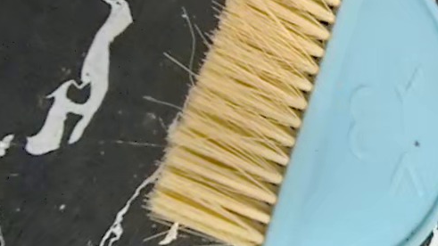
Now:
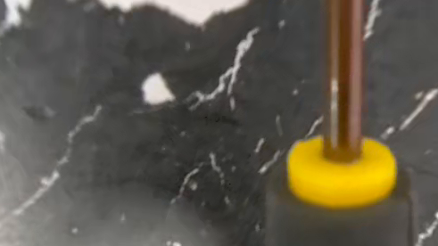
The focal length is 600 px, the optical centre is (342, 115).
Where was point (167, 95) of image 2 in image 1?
out of view
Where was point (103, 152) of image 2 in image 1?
out of view
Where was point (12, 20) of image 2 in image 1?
out of view
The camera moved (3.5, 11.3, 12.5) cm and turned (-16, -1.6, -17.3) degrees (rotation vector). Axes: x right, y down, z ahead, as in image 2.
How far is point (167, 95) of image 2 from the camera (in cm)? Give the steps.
Match in image 1: out of view, so can't triangulate
Depth ≈ 12.2 cm
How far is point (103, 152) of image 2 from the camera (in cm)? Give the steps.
Match in image 1: out of view, so can't triangulate
Depth ≈ 12.0 cm
